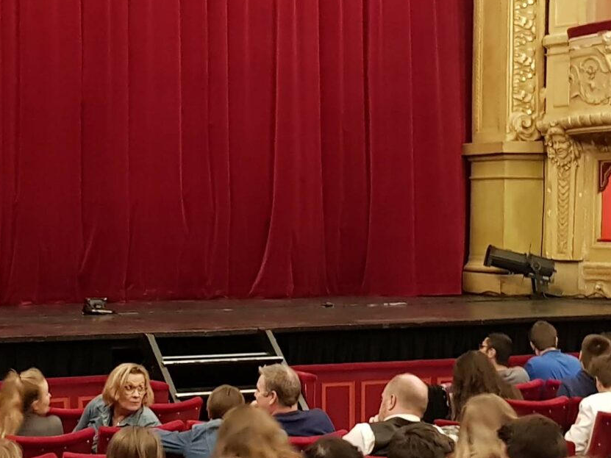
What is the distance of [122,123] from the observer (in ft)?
43.8

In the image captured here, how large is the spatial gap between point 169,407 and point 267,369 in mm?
865

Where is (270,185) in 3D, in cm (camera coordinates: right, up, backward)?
(-34, 42, -1410)

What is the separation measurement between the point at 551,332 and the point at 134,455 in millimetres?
4855

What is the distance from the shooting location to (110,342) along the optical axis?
9.56m

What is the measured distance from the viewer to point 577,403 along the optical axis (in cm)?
698

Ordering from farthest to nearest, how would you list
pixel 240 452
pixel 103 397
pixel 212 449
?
pixel 103 397 > pixel 212 449 > pixel 240 452

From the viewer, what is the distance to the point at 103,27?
1326cm

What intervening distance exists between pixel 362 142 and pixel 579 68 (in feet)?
7.30

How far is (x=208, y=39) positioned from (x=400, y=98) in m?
2.12

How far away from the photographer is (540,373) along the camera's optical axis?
8126 millimetres

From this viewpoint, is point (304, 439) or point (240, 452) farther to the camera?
point (304, 439)

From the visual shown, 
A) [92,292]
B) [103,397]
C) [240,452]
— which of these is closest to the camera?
[240,452]

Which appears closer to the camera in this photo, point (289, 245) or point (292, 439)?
point (292, 439)

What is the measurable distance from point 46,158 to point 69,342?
3983 millimetres

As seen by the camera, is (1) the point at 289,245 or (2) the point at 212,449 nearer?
(2) the point at 212,449

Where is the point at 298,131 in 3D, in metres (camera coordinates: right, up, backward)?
(-0.07, 0.95, -14.20)

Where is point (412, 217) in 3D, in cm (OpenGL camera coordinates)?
(108, 12, -1468)

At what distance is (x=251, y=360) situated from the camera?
978cm

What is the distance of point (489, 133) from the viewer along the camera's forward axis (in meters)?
15.1

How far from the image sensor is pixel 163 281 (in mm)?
13581

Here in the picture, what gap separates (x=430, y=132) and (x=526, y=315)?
13.5 ft

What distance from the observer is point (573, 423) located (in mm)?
6859
